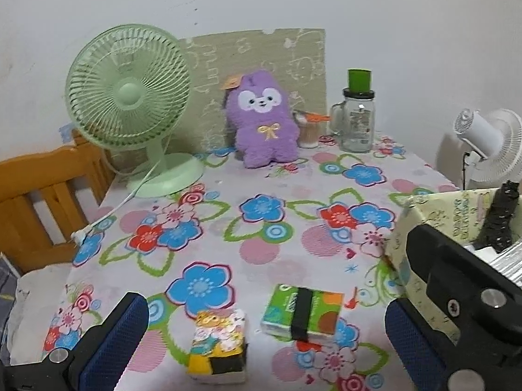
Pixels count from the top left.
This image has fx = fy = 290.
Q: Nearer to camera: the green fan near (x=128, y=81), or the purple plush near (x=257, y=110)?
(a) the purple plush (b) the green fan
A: (b) the green fan
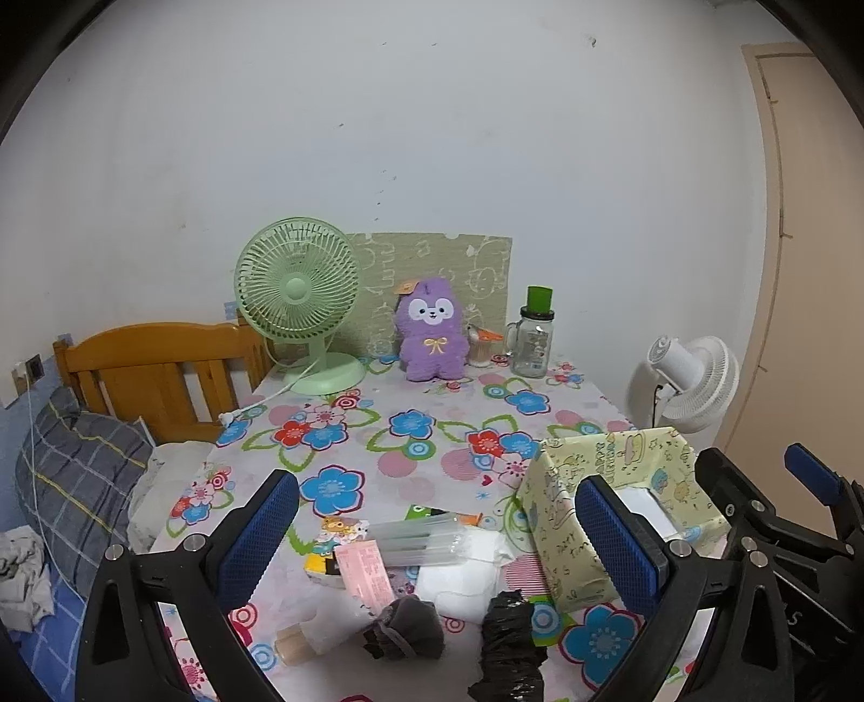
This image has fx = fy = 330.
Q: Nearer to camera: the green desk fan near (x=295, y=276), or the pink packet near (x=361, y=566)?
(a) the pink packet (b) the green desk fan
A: (a) the pink packet
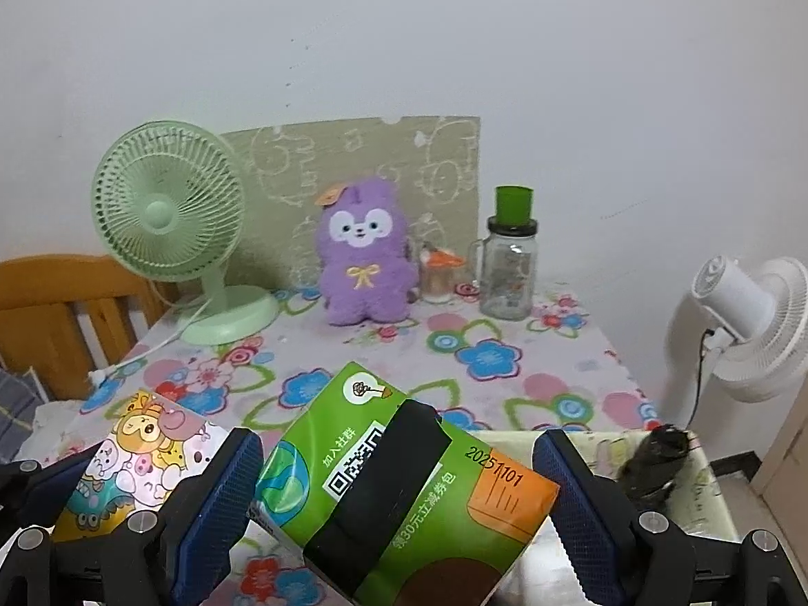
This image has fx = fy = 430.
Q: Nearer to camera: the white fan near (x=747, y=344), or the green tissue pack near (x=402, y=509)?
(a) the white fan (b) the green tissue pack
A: (b) the green tissue pack
